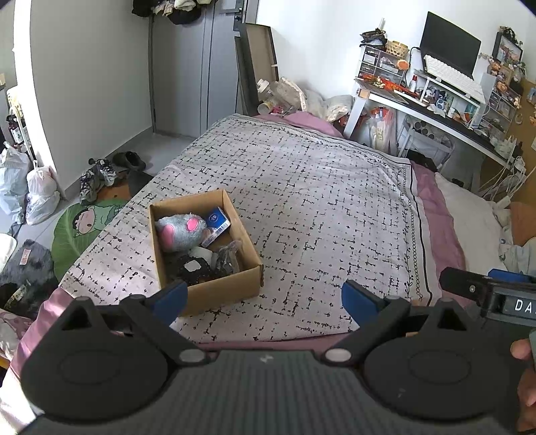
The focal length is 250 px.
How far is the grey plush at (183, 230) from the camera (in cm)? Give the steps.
True size ≈ 6.4 cm
Opposite edges: (179, 214), (188, 250)
Size in the image = √((188 − 179)² + (250 − 214)²) = 37 px
Distance = focal length × true size / size in the image = 250 × 6.4 / 37 = 43.2 cm
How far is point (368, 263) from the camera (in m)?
0.489
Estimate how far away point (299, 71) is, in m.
1.187
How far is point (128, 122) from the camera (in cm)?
143.8
